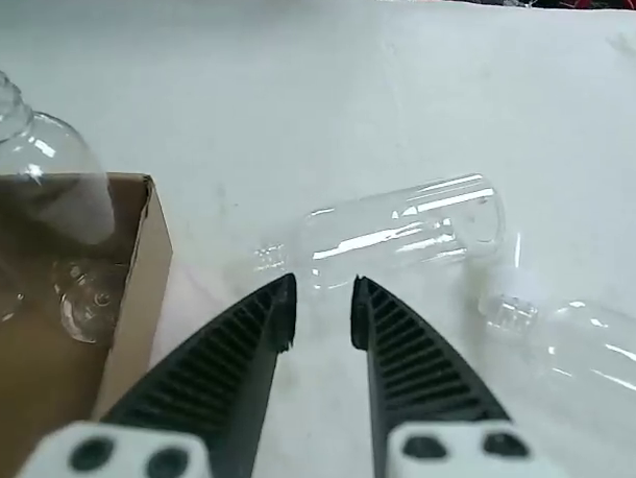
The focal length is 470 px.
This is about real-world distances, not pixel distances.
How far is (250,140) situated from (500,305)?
0.164 meters

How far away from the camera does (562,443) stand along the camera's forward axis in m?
0.188

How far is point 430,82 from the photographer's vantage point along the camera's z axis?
317 mm

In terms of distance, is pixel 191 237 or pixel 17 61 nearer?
pixel 191 237

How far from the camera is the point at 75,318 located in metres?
0.204

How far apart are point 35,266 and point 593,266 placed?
26.4cm

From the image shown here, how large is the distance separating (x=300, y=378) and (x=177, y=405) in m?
0.113

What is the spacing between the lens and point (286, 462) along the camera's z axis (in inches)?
7.03

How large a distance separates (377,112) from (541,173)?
0.341 feet

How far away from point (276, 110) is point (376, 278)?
0.132 meters

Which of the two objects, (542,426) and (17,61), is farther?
(17,61)

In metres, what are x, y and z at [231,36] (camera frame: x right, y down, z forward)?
(-0.062, -0.146, 0.340)

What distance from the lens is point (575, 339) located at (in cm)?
21.0

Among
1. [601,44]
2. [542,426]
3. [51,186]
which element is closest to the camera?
[51,186]

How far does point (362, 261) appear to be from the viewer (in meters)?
0.231

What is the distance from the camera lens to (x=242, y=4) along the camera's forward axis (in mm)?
364

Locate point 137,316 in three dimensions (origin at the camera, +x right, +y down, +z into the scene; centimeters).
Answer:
(-6.6, 2.8, 17.3)

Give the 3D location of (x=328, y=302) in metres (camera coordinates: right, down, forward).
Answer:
(0.005, 0.029, 0.218)

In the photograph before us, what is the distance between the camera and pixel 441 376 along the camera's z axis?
0.096 m

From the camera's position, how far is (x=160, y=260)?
0.664 feet

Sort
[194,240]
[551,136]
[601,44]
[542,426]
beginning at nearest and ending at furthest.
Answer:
[542,426], [194,240], [551,136], [601,44]

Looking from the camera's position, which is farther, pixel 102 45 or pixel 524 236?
pixel 102 45

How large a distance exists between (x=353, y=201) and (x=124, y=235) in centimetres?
11.4
